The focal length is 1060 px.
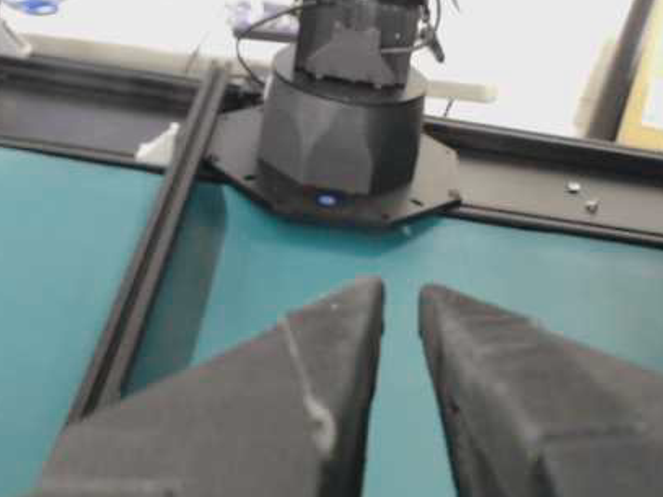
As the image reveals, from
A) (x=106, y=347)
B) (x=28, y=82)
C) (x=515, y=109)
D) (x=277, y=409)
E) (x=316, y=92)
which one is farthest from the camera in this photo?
(x=515, y=109)

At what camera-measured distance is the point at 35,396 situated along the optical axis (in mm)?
577

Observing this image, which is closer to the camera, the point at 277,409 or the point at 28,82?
the point at 277,409

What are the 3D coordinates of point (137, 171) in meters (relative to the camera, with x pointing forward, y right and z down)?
(0.817, -0.148, -0.058)

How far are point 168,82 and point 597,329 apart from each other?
1.446ft

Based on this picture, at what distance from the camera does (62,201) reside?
29.97 inches

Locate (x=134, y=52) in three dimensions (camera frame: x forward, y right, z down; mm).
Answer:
(1083, -199, -198)

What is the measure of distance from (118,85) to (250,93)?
0.378ft

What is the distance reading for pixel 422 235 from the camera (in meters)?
0.80

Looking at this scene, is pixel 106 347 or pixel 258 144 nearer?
pixel 106 347

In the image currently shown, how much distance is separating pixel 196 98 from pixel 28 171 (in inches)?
6.07

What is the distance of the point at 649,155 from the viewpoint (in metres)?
0.96

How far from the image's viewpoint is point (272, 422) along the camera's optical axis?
0.278 ft

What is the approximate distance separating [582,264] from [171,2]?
2.053 feet

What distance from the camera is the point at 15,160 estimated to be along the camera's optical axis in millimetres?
803

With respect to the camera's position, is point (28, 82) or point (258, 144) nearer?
point (258, 144)

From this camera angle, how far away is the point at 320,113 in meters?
0.76

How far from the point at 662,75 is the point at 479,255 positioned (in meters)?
1.68

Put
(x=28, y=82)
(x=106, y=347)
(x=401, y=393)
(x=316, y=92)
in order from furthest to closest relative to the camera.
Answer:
(x=28, y=82) → (x=316, y=92) → (x=401, y=393) → (x=106, y=347)

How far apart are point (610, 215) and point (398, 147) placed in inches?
8.09

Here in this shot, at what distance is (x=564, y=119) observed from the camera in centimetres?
230.5

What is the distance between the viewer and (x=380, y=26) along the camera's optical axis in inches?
28.95

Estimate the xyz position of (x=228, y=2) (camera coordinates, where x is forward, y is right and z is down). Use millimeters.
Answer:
(1233, -118, -284)
